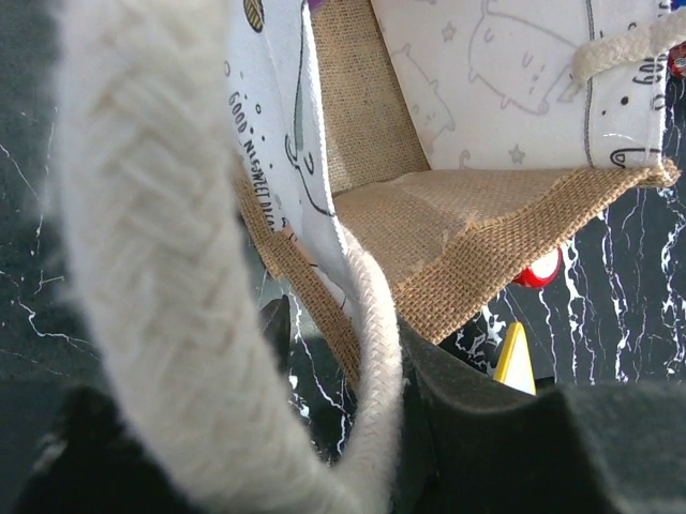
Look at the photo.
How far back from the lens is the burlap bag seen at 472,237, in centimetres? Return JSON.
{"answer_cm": 15}

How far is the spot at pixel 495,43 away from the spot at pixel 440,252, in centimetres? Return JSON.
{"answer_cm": 12}

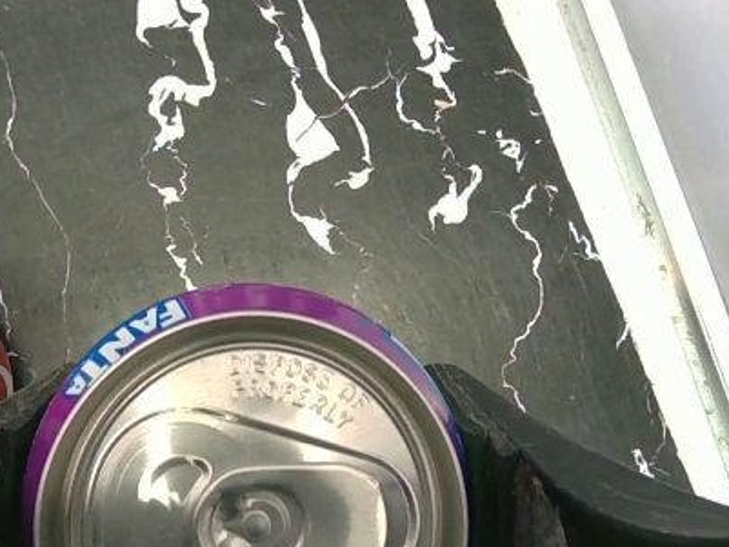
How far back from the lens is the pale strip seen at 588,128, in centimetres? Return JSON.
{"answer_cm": 24}

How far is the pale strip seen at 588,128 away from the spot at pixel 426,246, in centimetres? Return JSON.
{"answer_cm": 7}

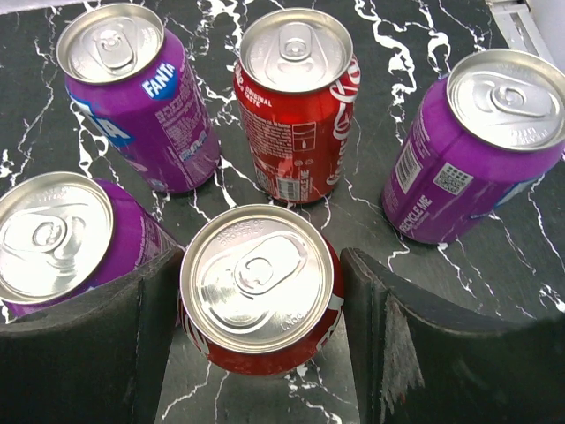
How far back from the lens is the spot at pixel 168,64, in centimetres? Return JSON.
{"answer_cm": 17}

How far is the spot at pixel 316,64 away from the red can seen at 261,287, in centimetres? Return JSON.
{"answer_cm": 11}

